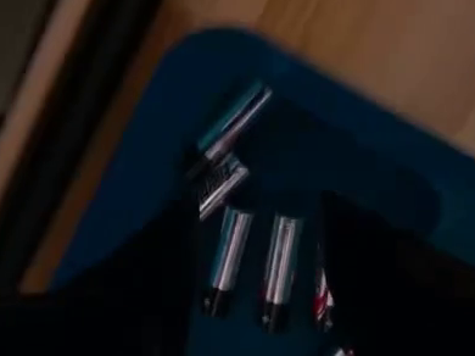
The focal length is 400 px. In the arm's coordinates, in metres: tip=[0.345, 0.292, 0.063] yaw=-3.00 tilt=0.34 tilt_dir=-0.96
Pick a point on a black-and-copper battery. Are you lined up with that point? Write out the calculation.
Black-and-copper battery: at (238, 220)
Spot straight below the gripper: (269, 179)
Offset right in the image ≈ -0.012 m
Offset up in the image ≈ -0.016 m
Image right, in the arm's axes = (cos(yaw), sin(yaw)) = (cos(-3.00), sin(-3.00)) = (-0.990, -0.141)
Image up, in the arm's axes = (-sin(yaw), cos(yaw)) = (0.141, -0.990)
Move = offset right × image right + offset up × image up = -0.012 × (-0.990, -0.141) + (-0.016) × (0.141, -0.990) = (0.010, 0.018) m
Goal = tip + move = (0.345, 0.292) + (0.010, 0.018) = (0.355, 0.310) m
Distance to move = √(0.010² + 0.018²) = 0.021 m
Lined up (within 0.02 m)? 0.021 ≥ 0.02, so no
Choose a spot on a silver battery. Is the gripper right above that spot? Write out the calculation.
Silver battery: at (229, 173)
Spot straight below the gripper: (269, 179)
Offset right in the image ≈ -0.016 m
Offset up in the image ≈ 0.003 m
Image right, in the arm's axes = (cos(yaw), sin(yaw)) = (cos(-3.00), sin(-3.00)) = (-0.990, -0.141)
Image up, in the arm's axes = (-sin(yaw), cos(yaw)) = (0.141, -0.990)
Move = offset right × image right + offset up × image up = -0.016 × (-0.990, -0.141) + 0.003 × (0.141, -0.990) = (0.016, -0.001) m
Goal = tip + move = (0.345, 0.292) + (0.016, -0.001) = (0.361, 0.291) m
Distance to move = √(0.016² + (-0.001)²) = 0.016 m
Lined up (within 0.02 m)? 0.016 < 0.02, so yes
